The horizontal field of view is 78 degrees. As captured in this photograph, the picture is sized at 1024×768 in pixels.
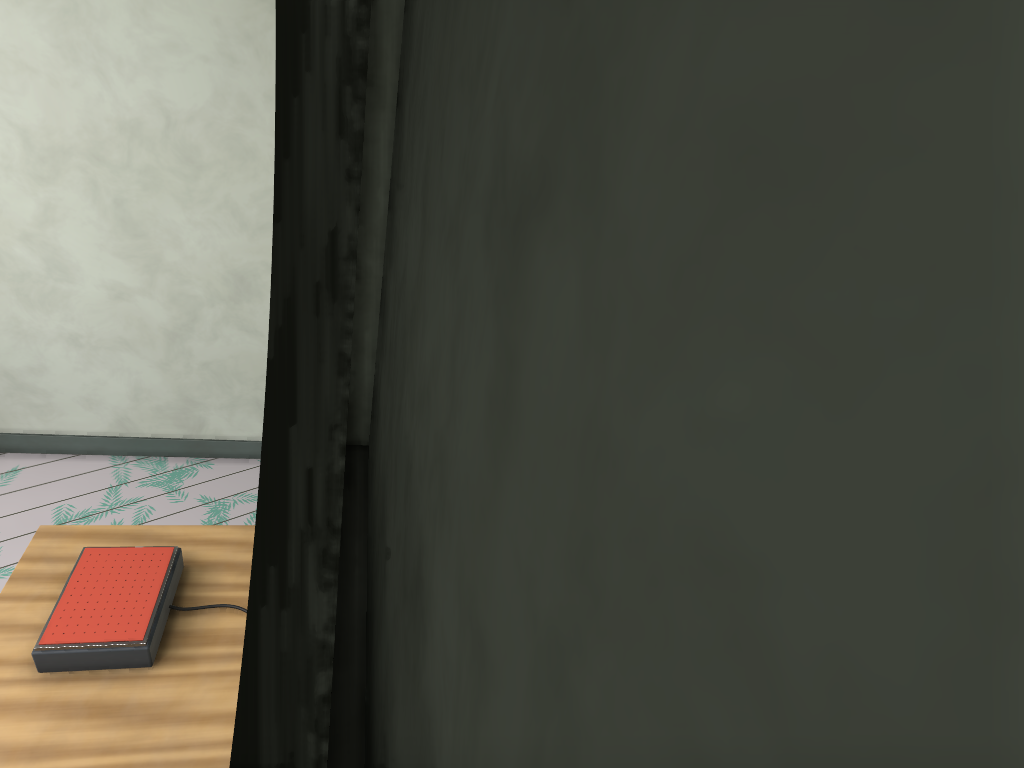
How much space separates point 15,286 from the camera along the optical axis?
6.944 ft

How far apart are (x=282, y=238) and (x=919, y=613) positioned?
0.413 feet

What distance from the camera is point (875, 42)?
126 mm

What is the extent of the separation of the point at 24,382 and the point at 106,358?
312 millimetres

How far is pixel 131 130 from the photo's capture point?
192.1cm

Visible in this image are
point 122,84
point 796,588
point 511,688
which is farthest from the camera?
point 122,84

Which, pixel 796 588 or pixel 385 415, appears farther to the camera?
pixel 385 415

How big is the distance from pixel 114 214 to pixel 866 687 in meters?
2.44

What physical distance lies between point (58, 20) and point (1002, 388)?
7.688 ft

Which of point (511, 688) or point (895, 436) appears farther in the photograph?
point (511, 688)

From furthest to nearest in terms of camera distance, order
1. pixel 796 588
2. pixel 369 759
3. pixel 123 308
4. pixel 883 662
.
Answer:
1. pixel 123 308
2. pixel 369 759
3. pixel 796 588
4. pixel 883 662

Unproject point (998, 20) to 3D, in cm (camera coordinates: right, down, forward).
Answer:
(7.8, -5.8, 10.1)

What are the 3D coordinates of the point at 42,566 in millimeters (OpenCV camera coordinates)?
(-887, 345, 1188)

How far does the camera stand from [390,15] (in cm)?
195.8

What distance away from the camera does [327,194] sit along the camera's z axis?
0.154 ft

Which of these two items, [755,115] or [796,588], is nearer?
[796,588]

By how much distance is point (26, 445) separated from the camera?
2.44 meters

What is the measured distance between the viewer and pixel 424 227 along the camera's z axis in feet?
3.19

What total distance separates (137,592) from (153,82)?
152.2 centimetres

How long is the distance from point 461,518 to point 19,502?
2.47 meters

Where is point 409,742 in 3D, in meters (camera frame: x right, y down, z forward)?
(-0.129, 0.452, 0.793)

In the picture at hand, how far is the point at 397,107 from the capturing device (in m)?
2.02

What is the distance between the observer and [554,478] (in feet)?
0.99
